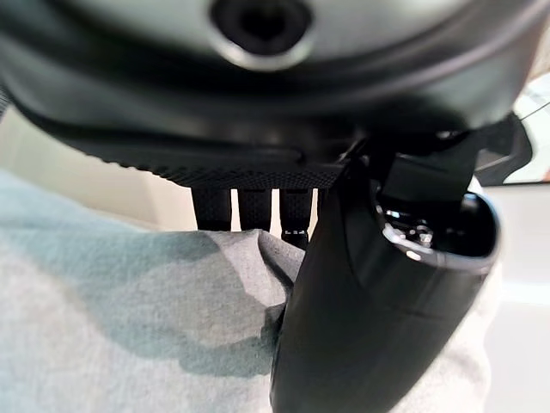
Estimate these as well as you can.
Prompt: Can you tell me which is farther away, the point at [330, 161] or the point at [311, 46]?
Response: the point at [330, 161]

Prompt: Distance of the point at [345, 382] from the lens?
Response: around 3.3 inches

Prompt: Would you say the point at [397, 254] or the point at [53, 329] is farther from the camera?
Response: the point at [53, 329]

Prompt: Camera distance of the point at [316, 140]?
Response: around 2.6 inches

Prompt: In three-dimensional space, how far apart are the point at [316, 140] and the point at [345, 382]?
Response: around 3.0 inches

